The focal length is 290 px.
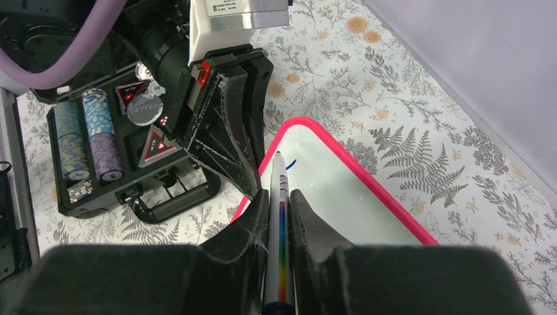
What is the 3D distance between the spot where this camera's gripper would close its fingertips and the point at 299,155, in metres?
0.079

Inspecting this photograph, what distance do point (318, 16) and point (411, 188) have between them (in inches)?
14.49

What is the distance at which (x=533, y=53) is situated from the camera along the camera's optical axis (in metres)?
0.324

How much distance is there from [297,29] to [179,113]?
392mm

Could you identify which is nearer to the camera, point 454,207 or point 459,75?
point 454,207

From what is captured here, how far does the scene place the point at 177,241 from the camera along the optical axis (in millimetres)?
430

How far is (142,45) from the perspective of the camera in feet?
0.781

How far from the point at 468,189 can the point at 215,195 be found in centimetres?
37.0

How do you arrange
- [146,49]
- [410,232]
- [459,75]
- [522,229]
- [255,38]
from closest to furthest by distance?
1. [410,232]
2. [146,49]
3. [522,229]
4. [459,75]
5. [255,38]

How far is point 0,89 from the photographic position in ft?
1.954

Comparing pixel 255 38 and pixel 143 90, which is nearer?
pixel 143 90

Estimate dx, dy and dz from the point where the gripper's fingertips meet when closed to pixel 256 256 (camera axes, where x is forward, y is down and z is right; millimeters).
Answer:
(-72, 8, -6)

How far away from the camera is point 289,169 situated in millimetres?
234

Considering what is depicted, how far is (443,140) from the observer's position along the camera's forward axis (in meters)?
0.429

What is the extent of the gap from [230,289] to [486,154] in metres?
0.478

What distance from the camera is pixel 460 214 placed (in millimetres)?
389

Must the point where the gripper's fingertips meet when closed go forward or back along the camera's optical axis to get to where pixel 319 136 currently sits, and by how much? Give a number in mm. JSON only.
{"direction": "forward", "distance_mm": 55}

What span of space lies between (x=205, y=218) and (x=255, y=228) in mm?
366

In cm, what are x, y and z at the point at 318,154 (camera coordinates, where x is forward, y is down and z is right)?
(20.9, -0.5, 2.8)

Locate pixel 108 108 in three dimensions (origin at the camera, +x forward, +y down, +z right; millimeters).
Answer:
(470, -87, -289)

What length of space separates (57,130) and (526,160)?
71.7 cm

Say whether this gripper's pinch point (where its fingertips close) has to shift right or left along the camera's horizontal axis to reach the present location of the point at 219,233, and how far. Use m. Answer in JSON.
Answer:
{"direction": "left", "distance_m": 0.018}

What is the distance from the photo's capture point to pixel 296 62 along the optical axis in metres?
0.517

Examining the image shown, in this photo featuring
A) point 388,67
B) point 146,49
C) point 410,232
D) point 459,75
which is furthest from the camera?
point 388,67

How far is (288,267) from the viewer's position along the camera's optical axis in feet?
0.304

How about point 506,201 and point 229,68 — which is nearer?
point 229,68

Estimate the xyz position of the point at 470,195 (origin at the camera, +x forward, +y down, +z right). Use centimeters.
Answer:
(39.6, 4.9, 26.7)
